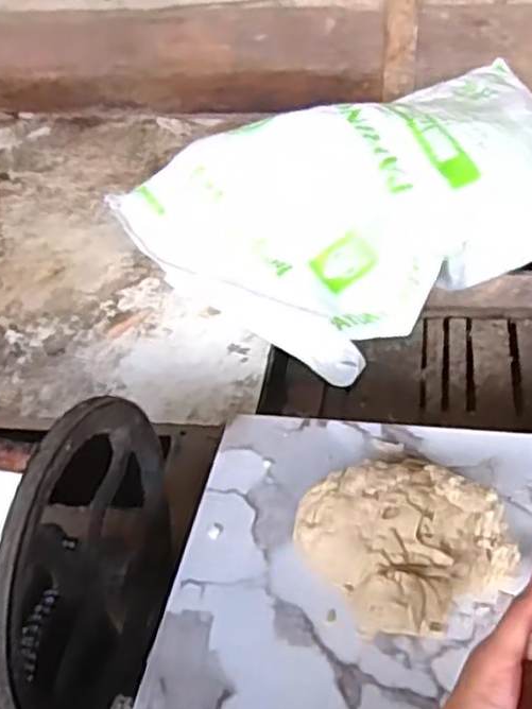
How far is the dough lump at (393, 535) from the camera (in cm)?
58.4
